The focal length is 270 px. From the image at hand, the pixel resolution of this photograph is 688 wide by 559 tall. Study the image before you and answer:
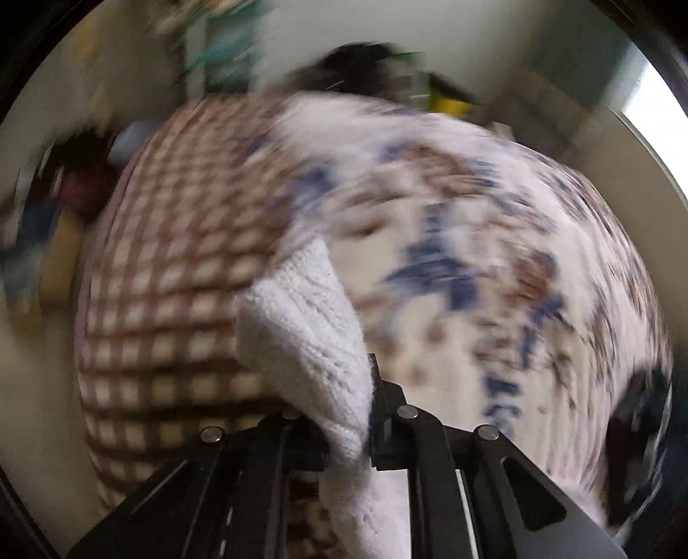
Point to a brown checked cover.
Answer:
(171,280)

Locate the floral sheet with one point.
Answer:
(494,257)

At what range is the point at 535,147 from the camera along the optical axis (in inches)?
40.74

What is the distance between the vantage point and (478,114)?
1203 millimetres

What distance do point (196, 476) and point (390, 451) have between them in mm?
52

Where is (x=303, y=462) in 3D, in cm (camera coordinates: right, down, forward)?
(-1.3, 4.9, 6.2)

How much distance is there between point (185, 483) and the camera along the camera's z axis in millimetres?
41

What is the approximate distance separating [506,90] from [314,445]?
72.36 inches

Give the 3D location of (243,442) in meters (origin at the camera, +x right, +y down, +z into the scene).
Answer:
(-0.030, 0.043, 0.061)

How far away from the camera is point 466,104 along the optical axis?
0.869 metres

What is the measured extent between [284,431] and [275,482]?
1.9 centimetres

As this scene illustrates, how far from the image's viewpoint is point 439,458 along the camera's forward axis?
5.1cm

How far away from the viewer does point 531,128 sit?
1.006m

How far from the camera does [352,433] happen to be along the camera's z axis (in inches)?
2.65

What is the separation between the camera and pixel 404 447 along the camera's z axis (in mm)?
63
